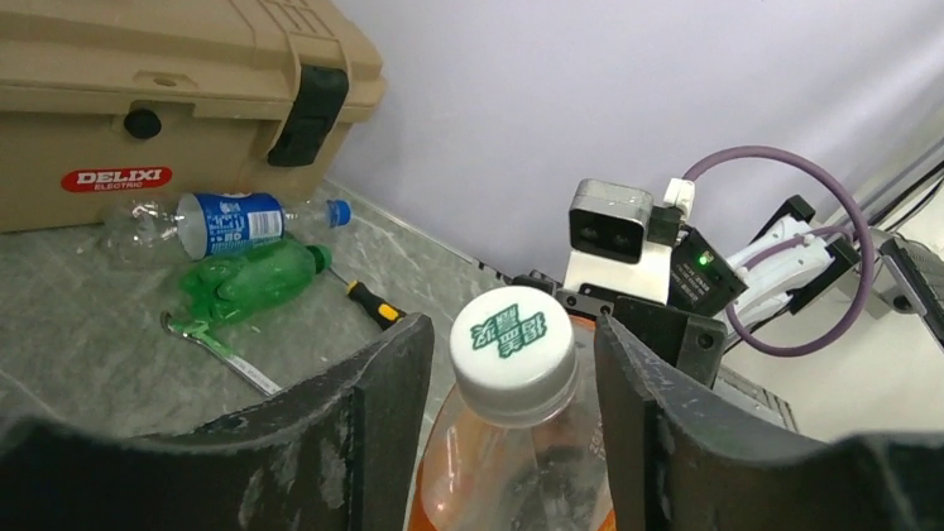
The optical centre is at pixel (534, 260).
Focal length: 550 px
(1) Relative to the camera, what is the 3D location of the green bottle? Give three values in m along the axes x forward, y right, z up.
Solution: (0.450, -0.248, -0.021)
